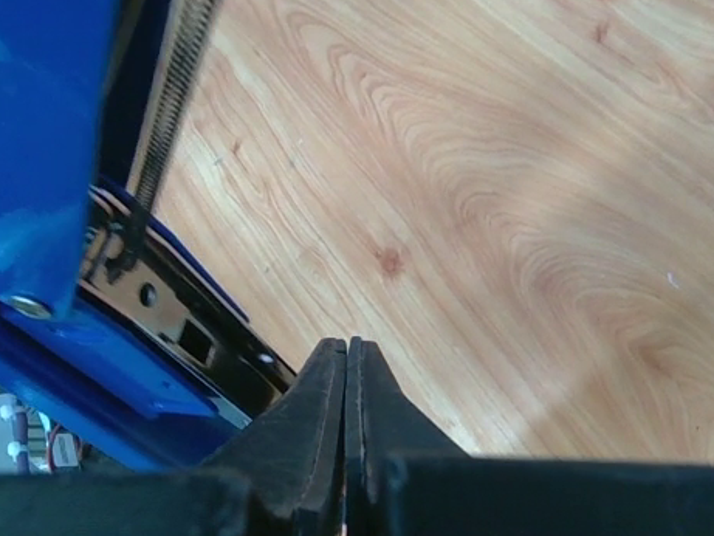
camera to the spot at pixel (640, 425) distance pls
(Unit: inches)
10.2 inches.
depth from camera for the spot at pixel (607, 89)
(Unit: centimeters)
29.5 centimeters.
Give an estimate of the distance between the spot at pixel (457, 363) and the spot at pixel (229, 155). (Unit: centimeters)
19.2 centimeters.
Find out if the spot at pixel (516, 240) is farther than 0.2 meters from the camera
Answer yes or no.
Yes.
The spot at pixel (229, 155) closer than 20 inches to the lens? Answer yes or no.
Yes.
